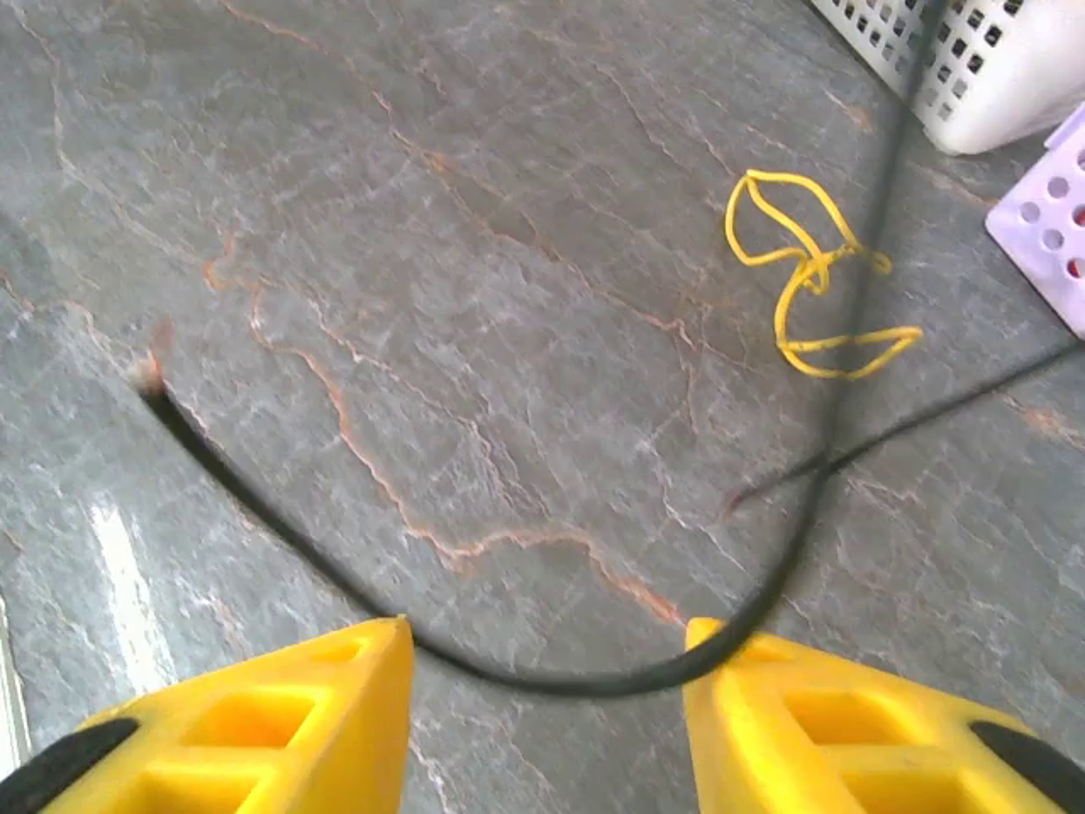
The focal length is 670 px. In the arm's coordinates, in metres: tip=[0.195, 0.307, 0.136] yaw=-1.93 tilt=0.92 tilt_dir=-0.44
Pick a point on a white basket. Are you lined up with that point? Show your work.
White basket: pixel (1004, 80)
Going straight down, the gripper lands at: (511, 691)
Offset right in the image ≈ 0.192 m
Offset up in the image ≈ 0.225 m
Image right, in the arm's axes = (cos(yaw), sin(yaw)) = (cos(-1.93), sin(-1.93)) = (-0.352, -0.936)
Image up, in the arm's axes = (-sin(yaw), cos(yaw)) = (0.936, -0.352)
Move = offset right · image right + offset up · image up = 0.192 · (-0.352, -0.936) + 0.225 · (0.936, -0.352) = (0.143, -0.259) m
New position = tip + move = (0.195, 0.307) + (0.143, -0.259) = (0.338, 0.048) m
Length of the move = √(0.143² + (-0.259)²) = 0.296 m
Lined up (within 0.02 m)? 0.296 ≥ 0.02, so no
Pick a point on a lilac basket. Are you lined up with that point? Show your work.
Lilac basket: pixel (1038, 224)
Going straight down, the gripper lands at: (511, 691)
Offset right in the image ≈ 0.214 m
Offset up in the image ≈ 0.178 m
Image right, in the arm's axes = (cos(yaw), sin(yaw)) = (cos(-1.93), sin(-1.93)) = (-0.352, -0.936)
Image up, in the arm's axes = (-sin(yaw), cos(yaw)) = (0.936, -0.352)
Move = offset right · image right + offset up · image up = 0.214 · (-0.352, -0.936) + 0.178 · (0.936, -0.352) = (0.091, -0.263) m
New position = tip + move = (0.195, 0.307) + (0.091, -0.263) = (0.286, 0.044) m
Length of the move = √(0.091² + (-0.263)²) = 0.278 m
Lined up (within 0.02 m)? 0.278 ≥ 0.02, so no
